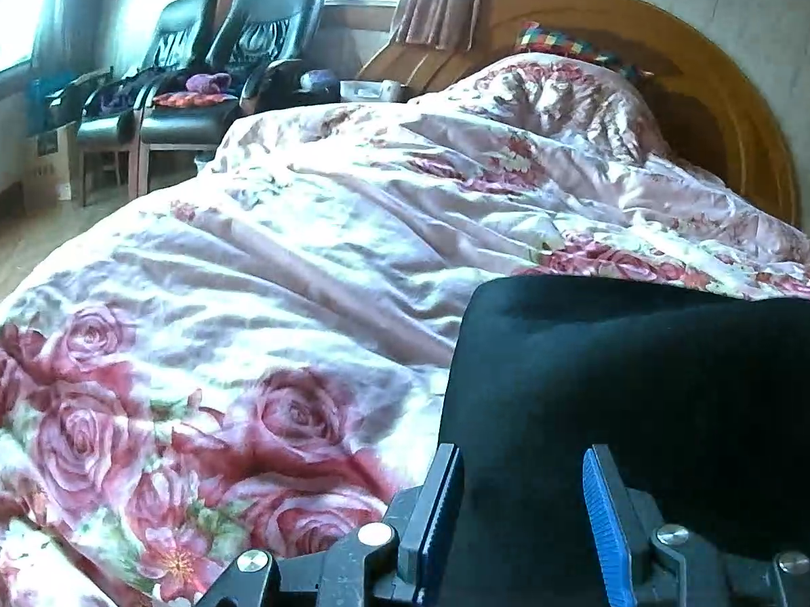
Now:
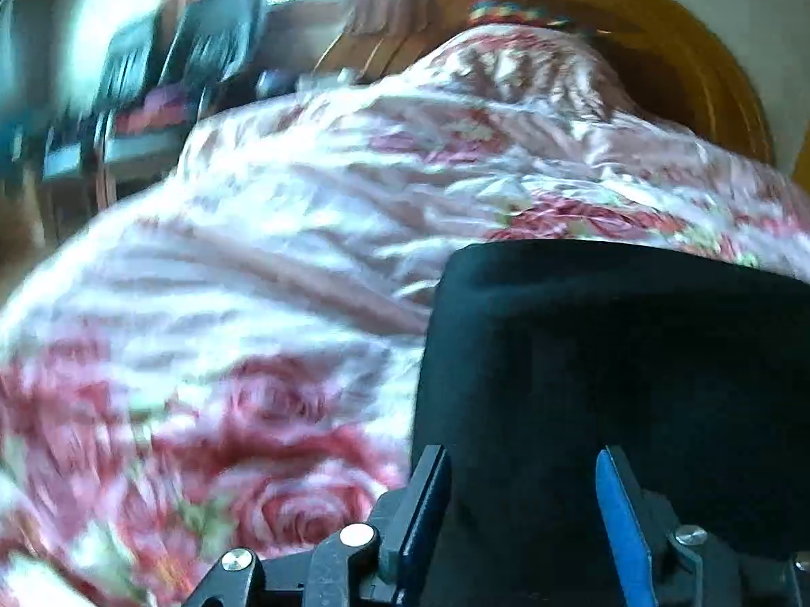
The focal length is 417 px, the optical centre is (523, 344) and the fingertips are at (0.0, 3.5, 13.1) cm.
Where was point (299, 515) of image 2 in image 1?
[314, 531]
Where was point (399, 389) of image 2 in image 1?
[420, 422]
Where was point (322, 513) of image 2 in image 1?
[336, 533]
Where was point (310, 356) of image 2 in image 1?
[335, 376]
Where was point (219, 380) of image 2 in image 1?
[244, 388]
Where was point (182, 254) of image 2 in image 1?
[216, 250]
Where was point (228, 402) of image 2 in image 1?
[252, 412]
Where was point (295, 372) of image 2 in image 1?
[320, 391]
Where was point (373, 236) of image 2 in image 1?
[408, 260]
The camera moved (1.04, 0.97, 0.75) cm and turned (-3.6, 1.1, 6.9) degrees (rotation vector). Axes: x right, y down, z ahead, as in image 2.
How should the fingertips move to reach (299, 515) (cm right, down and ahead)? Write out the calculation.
Match in image 1: (314, 531)
Lens distortion: too large to triangulate
Depth ≈ 14.7 cm
Right of the camera ≈ -9.4 cm
Down from the camera ≈ 7.2 cm
From the fingertips = (right, down, depth) − fingertips = (-9.4, 7.2, 14.7) − (0.0, 3.5, 13.1) = (-9.4, 3.7, 1.6) cm
If I closed now, would that point be between the fingertips? no
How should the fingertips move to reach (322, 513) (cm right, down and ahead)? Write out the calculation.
Match in image 1: (336, 533)
Lens distortion: too large to triangulate
Depth ≈ 15.1 cm
Right of the camera ≈ -8.5 cm
Down from the camera ≈ 7.2 cm
From the fingertips = (right, down, depth) − fingertips = (-8.5, 7.2, 15.1) − (0.0, 3.5, 13.1) = (-8.5, 3.7, 2.0) cm
If I closed now, would that point be between the fingertips? no
